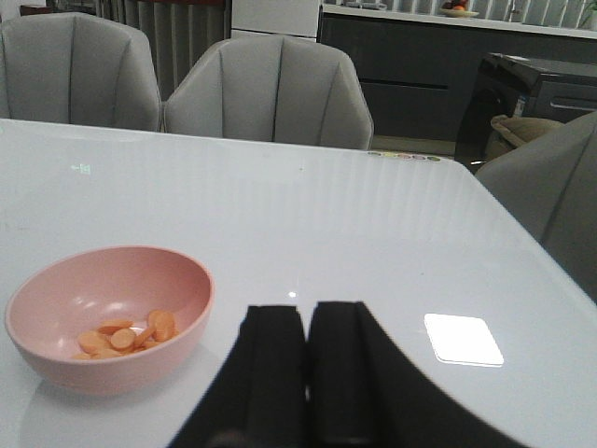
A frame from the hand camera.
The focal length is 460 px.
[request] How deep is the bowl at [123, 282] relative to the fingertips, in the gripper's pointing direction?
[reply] Around 229 millimeters.
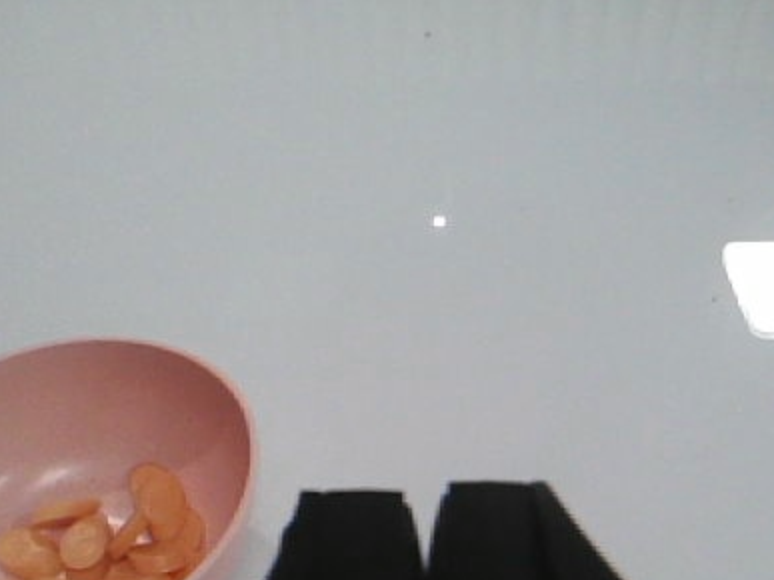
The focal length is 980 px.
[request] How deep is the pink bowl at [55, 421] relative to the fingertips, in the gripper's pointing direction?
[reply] Around 231 millimeters.
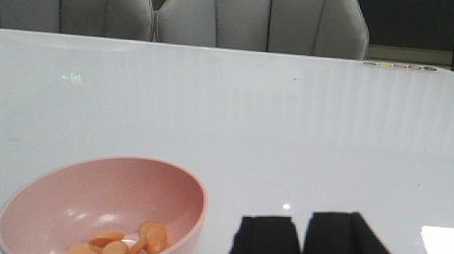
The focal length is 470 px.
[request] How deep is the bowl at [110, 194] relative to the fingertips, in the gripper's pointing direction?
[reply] Around 228 millimeters.
